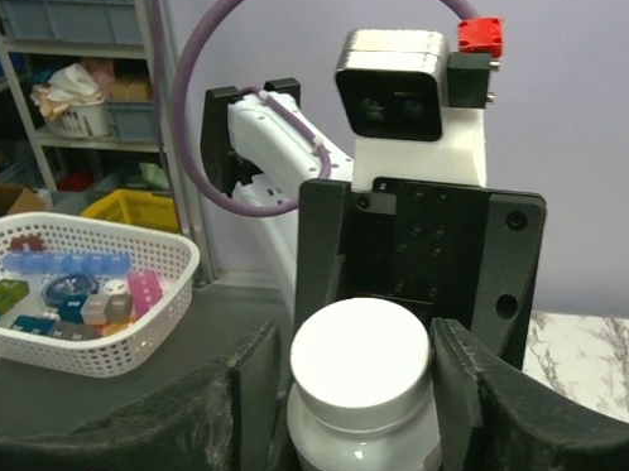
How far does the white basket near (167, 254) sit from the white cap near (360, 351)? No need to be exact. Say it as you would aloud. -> twenty-seven inches
